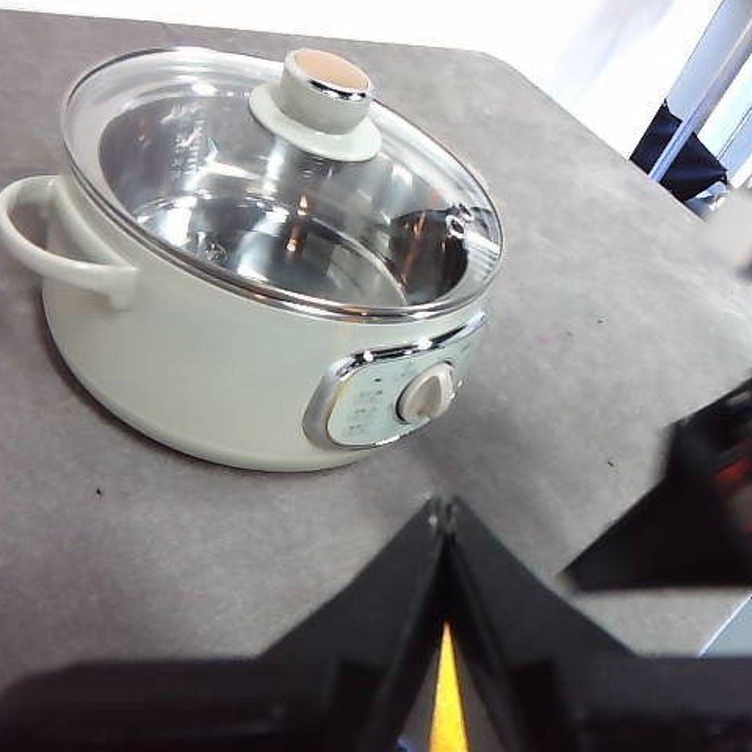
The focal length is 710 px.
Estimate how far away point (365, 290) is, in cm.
48.7
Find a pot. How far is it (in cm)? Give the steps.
Pixel: (213, 353)
Edges: (60, 125), (456, 387)
Size in the image = sqrt((456 - 60)**2 + (387 - 125)**2) = 475 px
Actual size ~ 22.9 cm
Depth = focal length * actual size / size in the image = 710 * 22.9 / 475 = 34.2 cm
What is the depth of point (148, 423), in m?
0.364
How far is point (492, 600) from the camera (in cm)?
9.0
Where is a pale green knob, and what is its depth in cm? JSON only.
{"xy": [321, 99], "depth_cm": 34.6}
